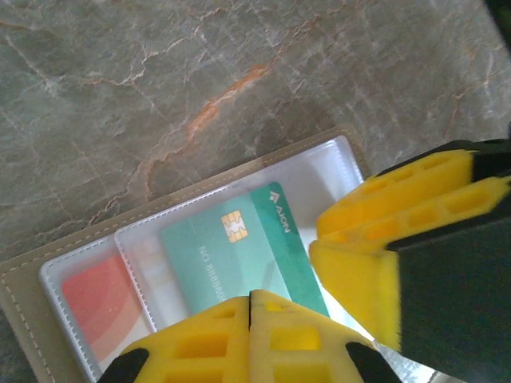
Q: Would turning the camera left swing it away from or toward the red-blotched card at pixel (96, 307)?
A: toward
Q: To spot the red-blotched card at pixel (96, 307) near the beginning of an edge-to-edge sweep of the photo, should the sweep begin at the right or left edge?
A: left
